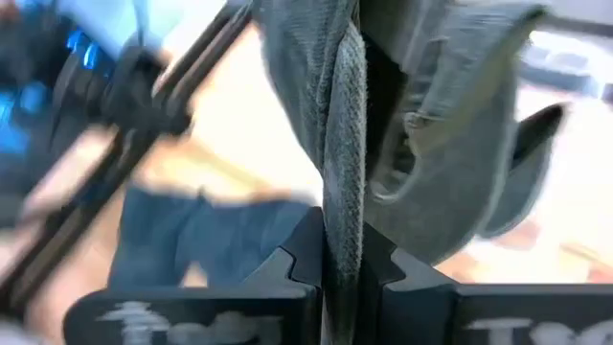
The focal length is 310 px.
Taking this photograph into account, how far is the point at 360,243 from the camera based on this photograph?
0.08 meters

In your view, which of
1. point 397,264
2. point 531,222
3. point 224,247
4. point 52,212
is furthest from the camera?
point 52,212

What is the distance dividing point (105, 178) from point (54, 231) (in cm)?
12.9

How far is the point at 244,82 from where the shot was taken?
630mm

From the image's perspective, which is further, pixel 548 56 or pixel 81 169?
pixel 81 169

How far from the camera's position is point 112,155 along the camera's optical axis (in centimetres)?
61.1

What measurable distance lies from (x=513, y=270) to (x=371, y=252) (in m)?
0.40

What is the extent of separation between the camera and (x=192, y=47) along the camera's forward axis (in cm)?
69.5

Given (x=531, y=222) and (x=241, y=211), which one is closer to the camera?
(x=531, y=222)

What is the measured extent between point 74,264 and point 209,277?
11.31 inches

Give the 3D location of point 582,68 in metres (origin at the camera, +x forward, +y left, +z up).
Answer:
(0.462, -0.413, 0.156)

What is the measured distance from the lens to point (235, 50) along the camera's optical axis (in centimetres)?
67.8

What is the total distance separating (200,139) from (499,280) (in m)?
0.53

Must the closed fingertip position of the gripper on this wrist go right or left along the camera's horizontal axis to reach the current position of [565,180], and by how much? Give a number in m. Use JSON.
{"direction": "right", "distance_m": 0.322}

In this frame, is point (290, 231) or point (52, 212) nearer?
point (290, 231)

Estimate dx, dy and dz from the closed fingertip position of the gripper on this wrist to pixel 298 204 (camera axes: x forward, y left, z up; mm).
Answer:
(380, 23, -31)

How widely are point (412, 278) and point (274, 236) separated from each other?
1.385 feet

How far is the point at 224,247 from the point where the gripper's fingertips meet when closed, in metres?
0.41

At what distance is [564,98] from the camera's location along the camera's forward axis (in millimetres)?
448

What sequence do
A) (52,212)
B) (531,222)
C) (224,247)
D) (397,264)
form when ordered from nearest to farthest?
(397,264)
(531,222)
(224,247)
(52,212)

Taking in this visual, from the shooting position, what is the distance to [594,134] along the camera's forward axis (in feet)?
1.36

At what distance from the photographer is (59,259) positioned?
1.817ft

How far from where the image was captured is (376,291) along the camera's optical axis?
64mm

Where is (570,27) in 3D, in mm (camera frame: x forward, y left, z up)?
(495, -423, 233)

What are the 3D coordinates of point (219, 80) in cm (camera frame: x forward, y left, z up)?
(65.2, 18.1, 19.4)

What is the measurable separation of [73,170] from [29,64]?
29.8 centimetres

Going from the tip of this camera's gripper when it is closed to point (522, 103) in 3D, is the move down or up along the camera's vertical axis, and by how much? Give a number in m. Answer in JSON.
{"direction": "up", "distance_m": 0.123}
